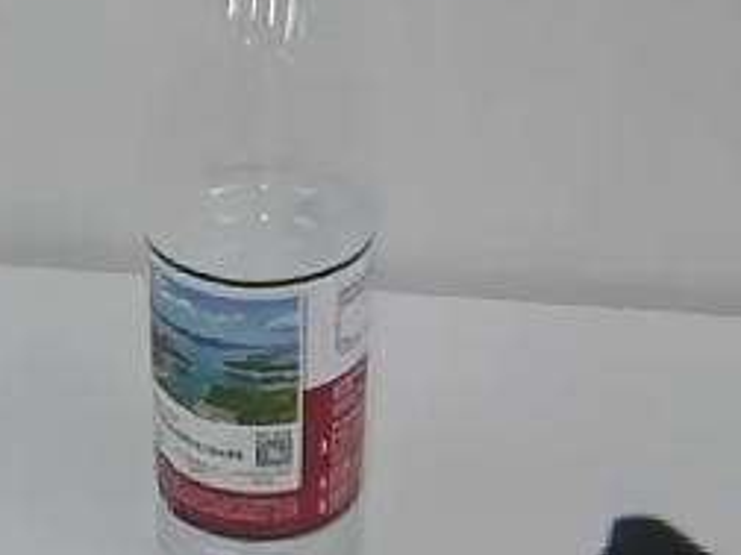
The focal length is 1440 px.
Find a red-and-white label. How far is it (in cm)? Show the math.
Pixel: (263, 368)
Opposite edges: (156, 399), (362, 393)
Size in the image = √((362 − 156)² + (399 − 393)²) = 206 px
True size ≈ 5.8 cm
Distance from the camera = focal length × true size / size in the image = 1440 × 5.8 / 206 = 40.5 cm
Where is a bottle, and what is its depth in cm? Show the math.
Pixel: (263, 207)
Opposite edges: (148, 237), (371, 237)
Size in the image = 371 − 148 = 223 px
True size ≈ 5.8 cm
Distance from the camera = focal length × true size / size in the image = 1440 × 5.8 / 223 = 37.5 cm
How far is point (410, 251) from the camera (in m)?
0.605
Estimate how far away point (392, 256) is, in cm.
60.7
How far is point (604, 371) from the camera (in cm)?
54.0
